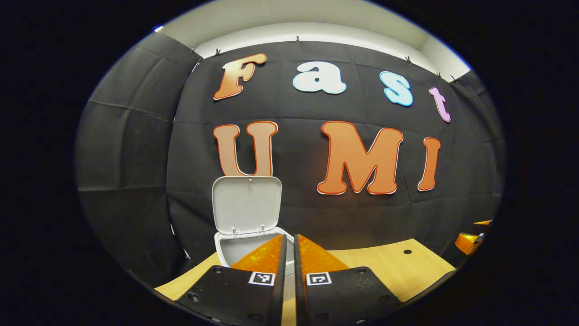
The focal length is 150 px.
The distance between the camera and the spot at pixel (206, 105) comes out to sixty-one centimetres.
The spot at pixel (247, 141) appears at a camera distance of fifty-eight centimetres.
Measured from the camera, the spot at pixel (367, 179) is fifty-four centimetres away.
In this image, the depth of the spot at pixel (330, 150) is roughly fifty-four centimetres.
